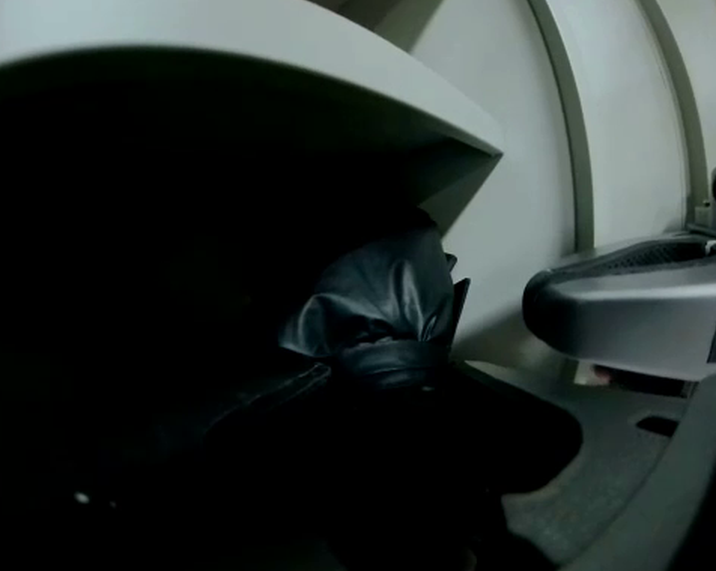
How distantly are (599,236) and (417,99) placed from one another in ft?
0.415

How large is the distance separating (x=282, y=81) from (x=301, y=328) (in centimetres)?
9.4

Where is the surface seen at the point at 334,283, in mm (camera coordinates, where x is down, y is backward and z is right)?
(-1, -106, -11)

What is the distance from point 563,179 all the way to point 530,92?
0.064 m

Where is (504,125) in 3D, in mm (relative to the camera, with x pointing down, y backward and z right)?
(-109, -113, 99)

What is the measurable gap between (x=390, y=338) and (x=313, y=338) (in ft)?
0.116

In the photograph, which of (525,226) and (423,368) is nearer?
(423,368)

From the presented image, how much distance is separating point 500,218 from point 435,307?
92mm

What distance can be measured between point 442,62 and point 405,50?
48 millimetres

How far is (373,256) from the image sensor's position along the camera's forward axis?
0.110 metres

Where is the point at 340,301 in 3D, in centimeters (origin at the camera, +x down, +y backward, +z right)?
(0.7, -10.3, -0.8)

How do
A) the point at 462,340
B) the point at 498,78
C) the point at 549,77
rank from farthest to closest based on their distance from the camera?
1. the point at 462,340
2. the point at 498,78
3. the point at 549,77

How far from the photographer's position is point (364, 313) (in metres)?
0.101

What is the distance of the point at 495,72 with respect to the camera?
3.94 inches

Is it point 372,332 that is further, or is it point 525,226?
point 525,226

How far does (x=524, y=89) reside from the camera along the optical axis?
9.2 centimetres

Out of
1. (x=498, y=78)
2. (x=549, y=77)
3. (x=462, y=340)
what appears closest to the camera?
(x=549, y=77)

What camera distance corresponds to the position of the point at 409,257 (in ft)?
0.364

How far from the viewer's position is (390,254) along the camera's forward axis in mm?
110

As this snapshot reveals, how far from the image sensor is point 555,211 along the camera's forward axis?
109mm

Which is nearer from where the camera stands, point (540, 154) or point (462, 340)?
point (540, 154)

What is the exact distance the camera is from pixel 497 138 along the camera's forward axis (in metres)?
0.106

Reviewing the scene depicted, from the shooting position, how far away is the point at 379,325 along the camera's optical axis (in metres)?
0.101
